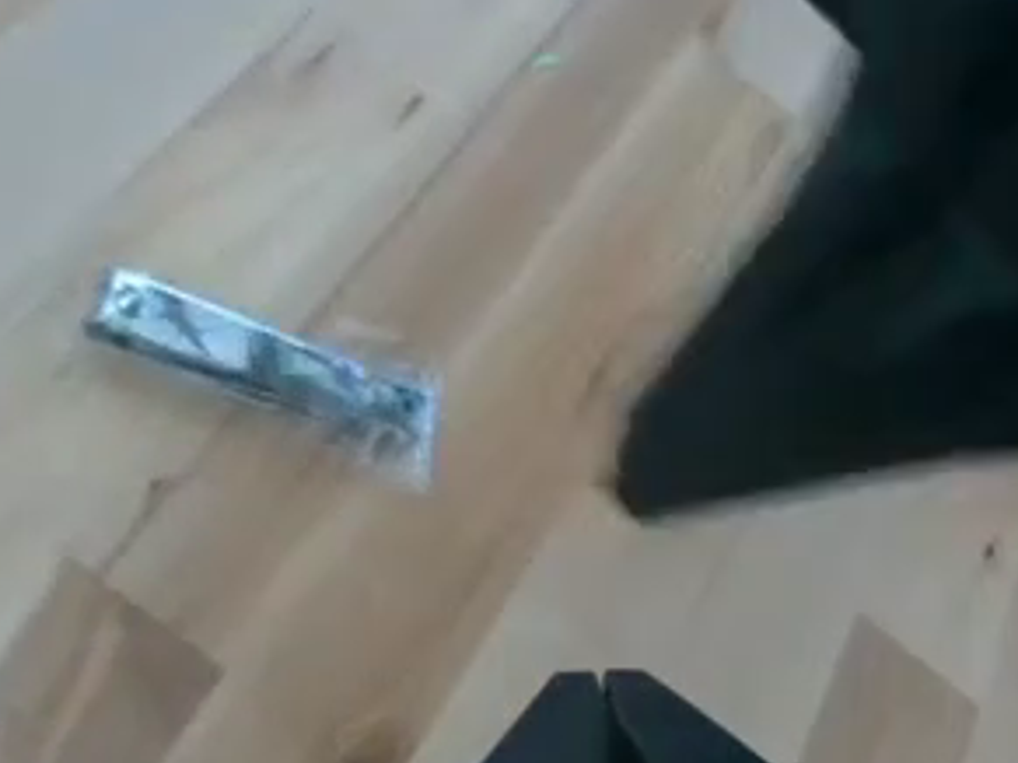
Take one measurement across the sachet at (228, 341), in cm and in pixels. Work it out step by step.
Actual size ≈ 8.3 cm
Edge pixels: (104, 284), (434, 437)
Apparent size = √((434 − 104)² + (437 − 284)²) = 364 px
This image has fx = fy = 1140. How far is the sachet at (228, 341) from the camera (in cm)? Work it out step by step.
Depth = focal length × actual size / apparent size = 1140 × 8.3 / 364 = 26.0 cm
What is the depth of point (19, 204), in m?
0.255
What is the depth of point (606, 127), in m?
0.339
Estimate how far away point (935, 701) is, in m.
0.315
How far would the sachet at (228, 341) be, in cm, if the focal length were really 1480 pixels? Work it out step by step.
Depth = focal length × actual size / apparent size = 1480 × 8.3 / 364 = 33.7 cm
